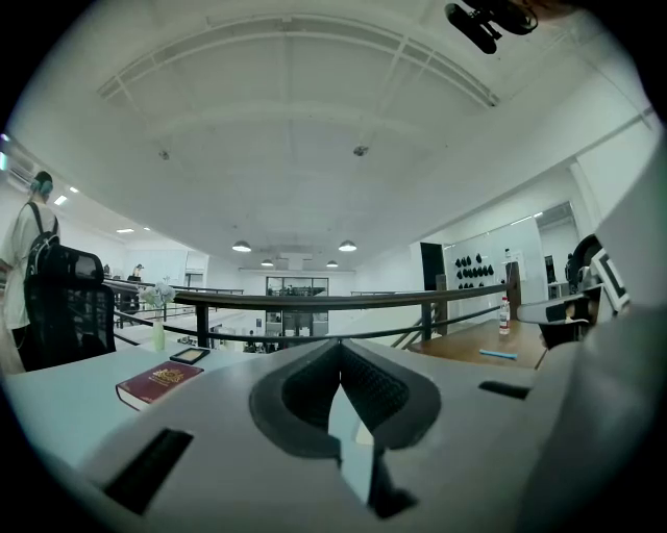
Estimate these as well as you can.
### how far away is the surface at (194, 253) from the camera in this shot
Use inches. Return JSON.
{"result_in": 180.6}

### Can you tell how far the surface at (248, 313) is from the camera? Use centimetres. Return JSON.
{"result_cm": 615.6}

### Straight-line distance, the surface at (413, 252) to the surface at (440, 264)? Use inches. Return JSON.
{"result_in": 41.8}

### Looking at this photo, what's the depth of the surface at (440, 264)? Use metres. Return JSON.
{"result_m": 4.044}

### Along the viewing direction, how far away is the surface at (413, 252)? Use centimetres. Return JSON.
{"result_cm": 385.1}

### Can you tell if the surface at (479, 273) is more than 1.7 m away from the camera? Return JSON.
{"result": true}

